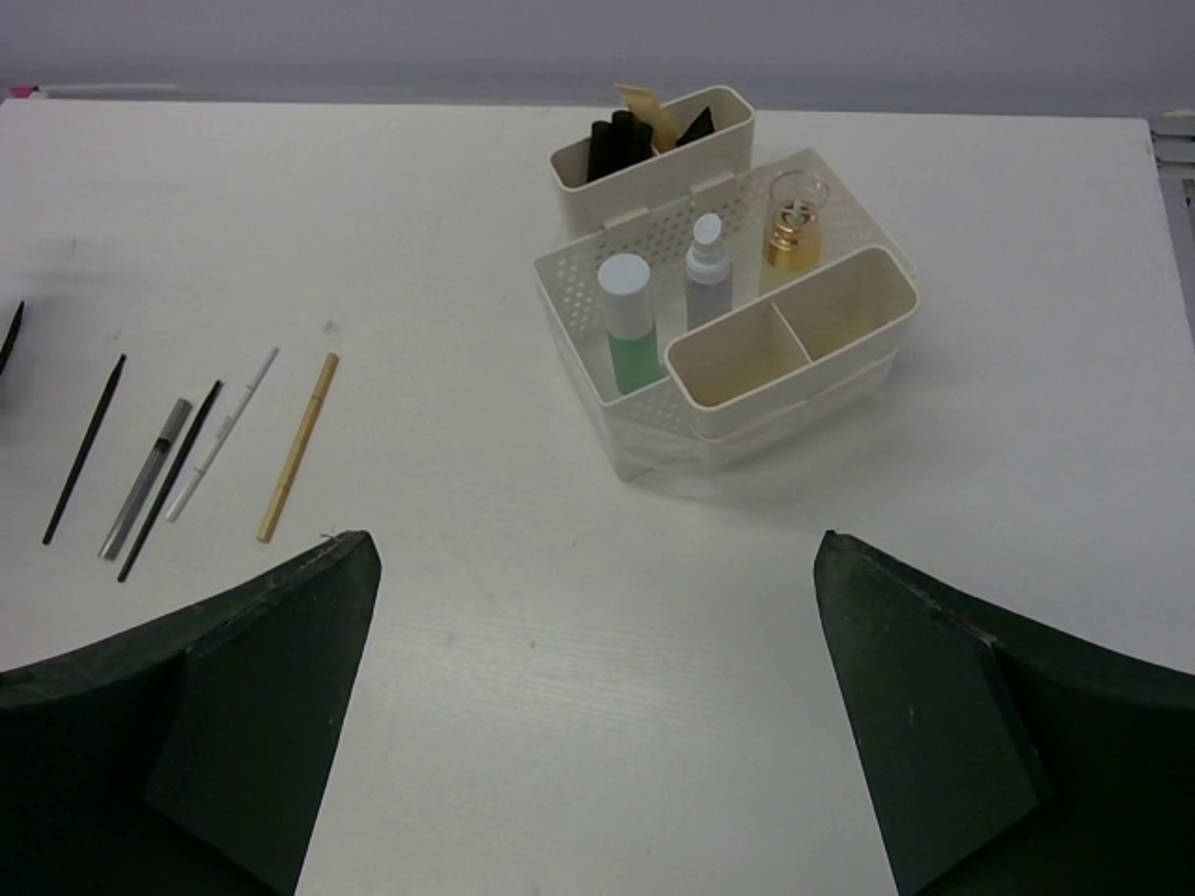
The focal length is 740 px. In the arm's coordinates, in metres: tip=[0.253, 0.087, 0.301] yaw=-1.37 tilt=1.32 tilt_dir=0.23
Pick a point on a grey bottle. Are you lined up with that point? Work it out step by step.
Grey bottle: at (708, 273)
Where the gripper would land, going straight down: (663, 718)
Gap right in the picture ≈ 0.044 m
Gap up in the picture ≈ 0.249 m
Picture right, in the arm's axes = (cos(yaw), sin(yaw)) = (cos(-1.37), sin(-1.37)) = (0.199, -0.980)
Picture up, in the arm's axes = (-sin(yaw), cos(yaw)) = (0.980, 0.199)
Move = gap right * picture right + gap up * picture up = 0.044 * (0.199, -0.980) + 0.249 * (0.980, 0.199) = (0.253, 0.006) m
Goal = tip + move = (0.253, 0.087) + (0.253, 0.006) = (0.506, 0.093) m
Distance to move = sqrt(0.253^2 + 0.006^2) = 0.253 m
Lined up (within 0.02 m)? 0.253 >= 0.02, so no
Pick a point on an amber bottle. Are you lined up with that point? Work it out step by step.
Amber bottle: at (792, 224)
Where the gripper would land, going straight down: (663, 718)
Gap right in the picture ≈ 0.094 m
Gap up in the picture ≈ 0.269 m
Picture right, in the arm's axes = (cos(yaw), sin(yaw)) = (cos(-1.37), sin(-1.37)) = (0.199, -0.980)
Picture up, in the arm's axes = (-sin(yaw), cos(yaw)) = (0.980, 0.199)
Move = gap right * picture right + gap up * picture up = 0.094 * (0.199, -0.980) + 0.269 * (0.980, 0.199) = (0.282, -0.039) m
Goal = tip + move = (0.253, 0.087) + (0.282, -0.039) = (0.535, 0.048) m
Distance to move = sqrt(0.282^2 + (-0.039)^2) = 0.285 m
Lined up (within 0.02 m)? 0.285 >= 0.02, so no
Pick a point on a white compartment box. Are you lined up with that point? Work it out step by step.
White compartment box: at (747, 430)
Where the gripper would land, going straight down: (663, 718)
Gap right in the picture ≈ 0.056 m
Gap up in the picture ≈ 0.139 m
Picture right, in the arm's axes = (cos(yaw), sin(yaw)) = (cos(-1.37), sin(-1.37)) = (0.199, -0.980)
Picture up, in the arm's axes = (-sin(yaw), cos(yaw)) = (0.980, 0.199)
Move = gap right * picture right + gap up * picture up = 0.056 * (0.199, -0.980) + 0.139 * (0.980, 0.199) = (0.147, -0.027) m
Goal = tip + move = (0.253, 0.087) + (0.147, -0.027) = (0.400, 0.060) m
Distance to move = sqrt(0.147^2 + (-0.027)^2) = 0.149 m
Lined up (within 0.02 m)? 0.149 >= 0.02, so no
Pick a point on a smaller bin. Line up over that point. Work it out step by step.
Smaller bin: at (719, 146)
Where the gripper would land, going straight down: (663, 718)
Gap right in the picture ≈ 0.054 m
Gap up in the picture ≈ 0.310 m
Picture right, in the arm's axes = (cos(yaw), sin(yaw)) = (cos(-1.37), sin(-1.37)) = (0.199, -0.980)
Picture up, in the arm's axes = (-sin(yaw), cos(yaw)) = (0.980, 0.199)
Move = gap right * picture right + gap up * picture up = 0.054 * (0.199, -0.980) + 0.310 * (0.980, 0.199) = (0.315, 0.009) m
Goal = tip + move = (0.253, 0.087) + (0.315, 0.009) = (0.568, 0.096) m
Distance to move = sqrt(0.315^2 + 0.009^2) = 0.315 m
Already lined up (within 0.02 m)? 0.315 >= 0.02, so no
